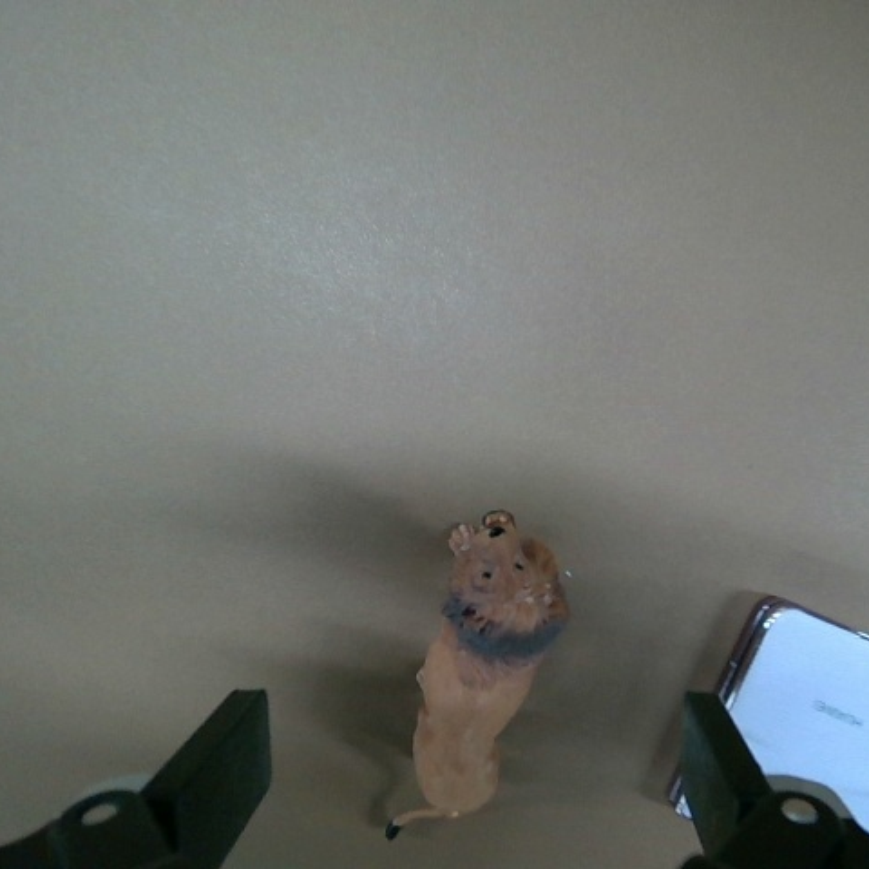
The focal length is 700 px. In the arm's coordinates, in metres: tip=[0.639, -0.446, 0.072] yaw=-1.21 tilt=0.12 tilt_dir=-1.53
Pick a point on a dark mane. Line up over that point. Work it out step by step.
Dark mane: pixel (513, 643)
Spot straight below the gripper: (472, 663)
Error right in the picture ≈ 0.009 m
Error up in the picture ≈ 0.008 m
Picture right, in the arm's axes = (cos(yaw), sin(yaw)) = (cos(-1.21), sin(-1.21)) = (0.353, -0.936)
Picture up, in the arm's axes = (-sin(yaw), cos(yaw)) = (0.936, 0.353)
Move = error right × picture right + error up × picture up = 0.009 × (0.353, -0.936) + 0.008 × (0.936, 0.353) = (0.011, -0.006) m
New position = tip + move = (0.639, -0.446) + (0.011, -0.006) = (0.650, -0.452) m
Distance to move = √(0.011² + (-0.006)²) = 0.013 m
Lined up to begin with (within 0.02 m)? 0.013 < 0.02, so yes
